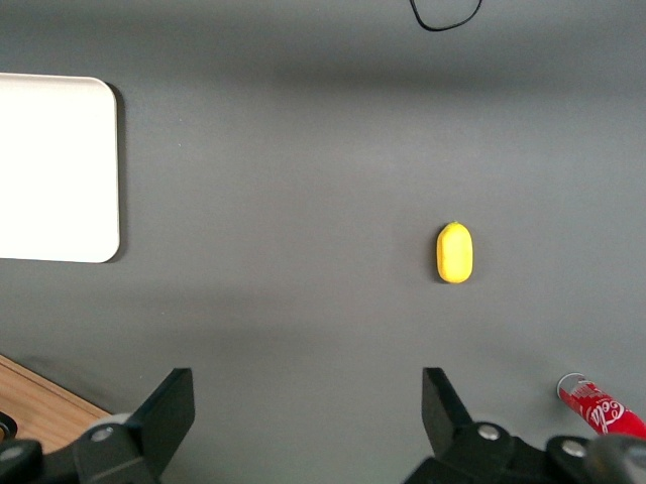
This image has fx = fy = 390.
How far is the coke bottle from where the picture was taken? Estimated at 53.2 cm.
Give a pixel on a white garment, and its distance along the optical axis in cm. I don't see the white garment anywhere in the frame.
